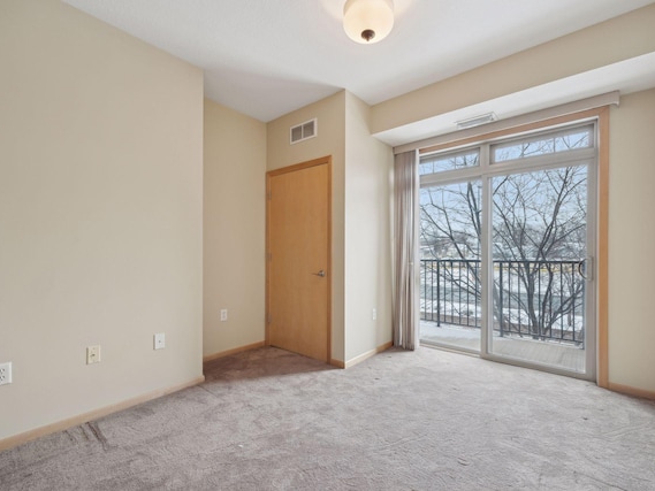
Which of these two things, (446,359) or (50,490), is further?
(446,359)

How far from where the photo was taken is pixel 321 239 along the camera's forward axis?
3317 mm

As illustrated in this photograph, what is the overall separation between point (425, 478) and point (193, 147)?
280 centimetres

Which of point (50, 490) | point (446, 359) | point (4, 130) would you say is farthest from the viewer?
point (446, 359)

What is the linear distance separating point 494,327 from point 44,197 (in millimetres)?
3838

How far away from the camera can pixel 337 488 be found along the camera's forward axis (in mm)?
1514

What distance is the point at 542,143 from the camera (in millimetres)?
2944

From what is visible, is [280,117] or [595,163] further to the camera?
[280,117]

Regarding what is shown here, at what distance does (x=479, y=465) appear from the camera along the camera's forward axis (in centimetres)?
167

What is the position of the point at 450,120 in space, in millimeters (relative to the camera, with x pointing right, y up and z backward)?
(1181, 1200, -3019)

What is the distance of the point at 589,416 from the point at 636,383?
686mm

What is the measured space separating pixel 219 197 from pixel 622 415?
12.5ft

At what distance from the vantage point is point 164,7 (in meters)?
2.08

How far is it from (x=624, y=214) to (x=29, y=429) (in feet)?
14.2

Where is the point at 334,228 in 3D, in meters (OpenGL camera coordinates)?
(0.07, 0.17, -3.20)

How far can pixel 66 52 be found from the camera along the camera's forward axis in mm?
2081

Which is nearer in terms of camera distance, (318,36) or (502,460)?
(502,460)

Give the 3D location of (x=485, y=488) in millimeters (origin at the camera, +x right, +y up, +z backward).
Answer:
(752, -1154, -1500)

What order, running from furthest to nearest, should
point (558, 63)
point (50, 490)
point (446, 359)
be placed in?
point (446, 359) → point (558, 63) → point (50, 490)

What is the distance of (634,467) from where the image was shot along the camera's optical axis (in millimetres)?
1611

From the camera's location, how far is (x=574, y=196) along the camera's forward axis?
111 inches

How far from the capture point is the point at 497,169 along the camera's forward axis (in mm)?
3174

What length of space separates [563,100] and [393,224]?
1910 millimetres
